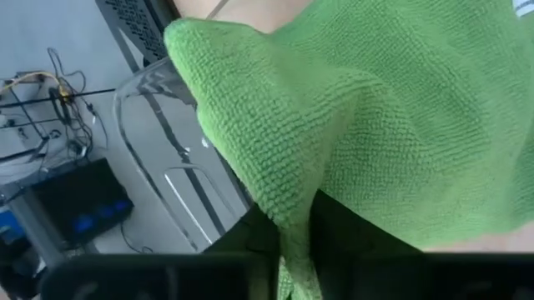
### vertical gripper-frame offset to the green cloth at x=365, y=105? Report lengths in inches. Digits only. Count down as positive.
-1.4

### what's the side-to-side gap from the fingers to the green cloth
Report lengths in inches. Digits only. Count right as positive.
1.1

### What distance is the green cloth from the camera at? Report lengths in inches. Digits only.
4.1

